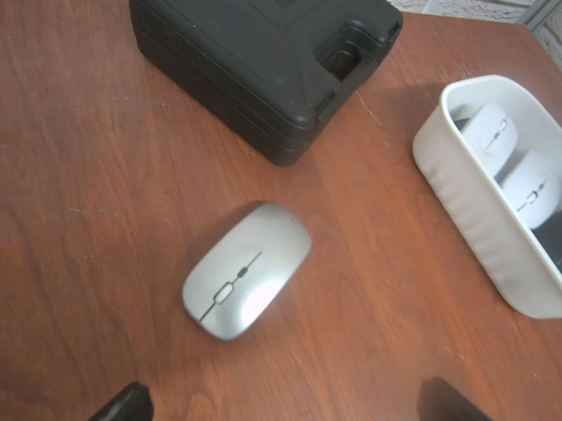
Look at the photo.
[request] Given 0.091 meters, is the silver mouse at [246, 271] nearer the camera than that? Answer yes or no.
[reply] No
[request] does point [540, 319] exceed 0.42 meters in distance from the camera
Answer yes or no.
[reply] No
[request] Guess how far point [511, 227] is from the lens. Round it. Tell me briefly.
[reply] I'd say 0.25 meters.
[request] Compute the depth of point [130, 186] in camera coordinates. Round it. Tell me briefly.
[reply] 0.24 meters or so.
